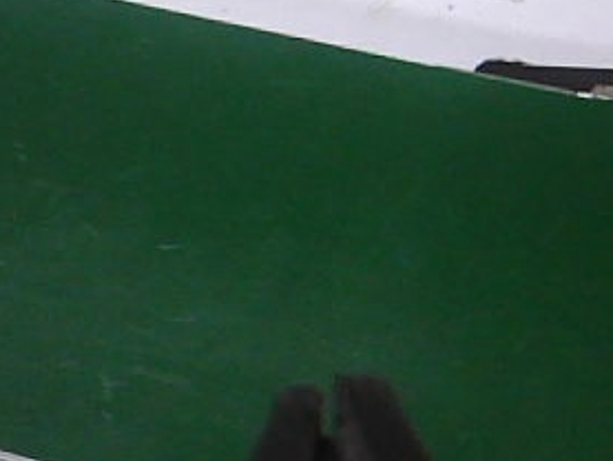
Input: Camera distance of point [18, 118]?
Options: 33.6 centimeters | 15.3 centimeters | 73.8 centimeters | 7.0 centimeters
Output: 33.6 centimeters
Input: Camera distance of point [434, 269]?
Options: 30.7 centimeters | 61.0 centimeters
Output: 30.7 centimeters
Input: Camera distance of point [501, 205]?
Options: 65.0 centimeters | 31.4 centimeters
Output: 31.4 centimeters
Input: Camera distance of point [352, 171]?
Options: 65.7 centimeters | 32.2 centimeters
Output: 32.2 centimeters
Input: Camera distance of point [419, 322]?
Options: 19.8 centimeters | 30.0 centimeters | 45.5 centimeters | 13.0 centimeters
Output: 30.0 centimeters
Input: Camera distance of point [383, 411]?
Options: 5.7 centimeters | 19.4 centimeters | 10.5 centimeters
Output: 10.5 centimeters
